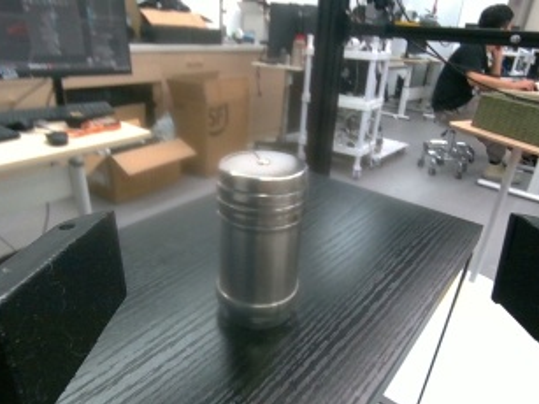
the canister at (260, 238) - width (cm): 3.5
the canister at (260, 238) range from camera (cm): 16.3
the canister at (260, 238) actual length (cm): 8.3
